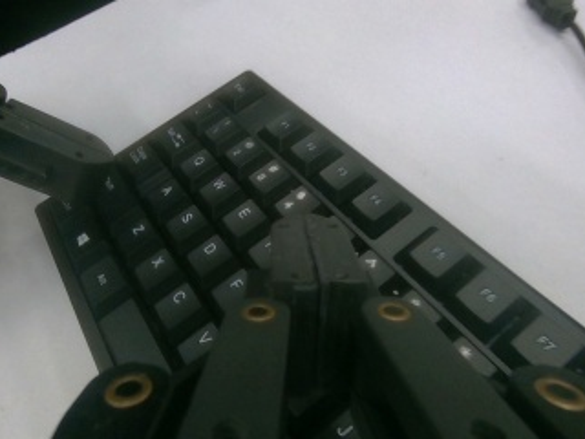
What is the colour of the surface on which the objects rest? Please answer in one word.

White

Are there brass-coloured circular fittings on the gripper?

Yes, there are brass-coloured circular fittings on the gripper.

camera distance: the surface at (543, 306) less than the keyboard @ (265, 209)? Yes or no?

Yes.

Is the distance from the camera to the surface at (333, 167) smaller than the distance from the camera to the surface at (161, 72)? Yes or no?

Yes.

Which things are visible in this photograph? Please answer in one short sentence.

The photograph shows a black keyboard on a white surface, a black gripper, another dark mechanical part at the left, and a dark connector with a cable at the upper right.

